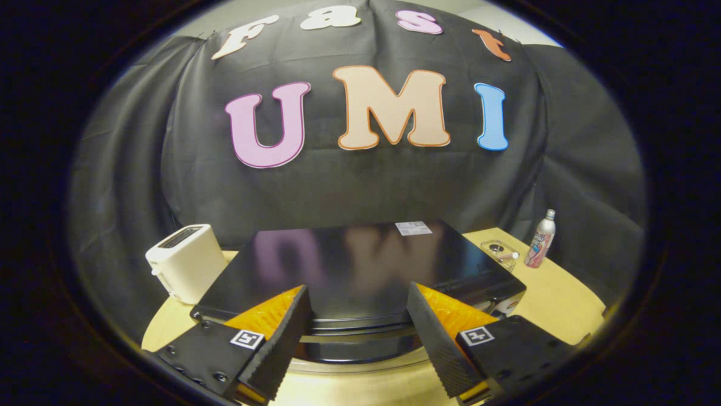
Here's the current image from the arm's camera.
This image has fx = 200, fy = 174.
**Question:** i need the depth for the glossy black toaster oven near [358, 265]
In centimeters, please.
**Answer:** Measured from the camera, the glossy black toaster oven near [358, 265] is 20.3 cm away.

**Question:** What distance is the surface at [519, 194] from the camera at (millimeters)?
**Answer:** Seen from the camera, the surface at [519, 194] lies at a depth of 668 mm.

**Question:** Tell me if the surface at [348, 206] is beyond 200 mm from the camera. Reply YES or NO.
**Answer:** YES.

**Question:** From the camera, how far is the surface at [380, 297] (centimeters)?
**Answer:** Looking through the camera, the surface at [380, 297] is about 15.2 cm away.

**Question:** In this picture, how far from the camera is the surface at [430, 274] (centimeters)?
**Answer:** Relative to the camera, the surface at [430, 274] sits at a depth of 17.9 cm.

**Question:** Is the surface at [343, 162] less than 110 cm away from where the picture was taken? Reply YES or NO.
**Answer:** YES.

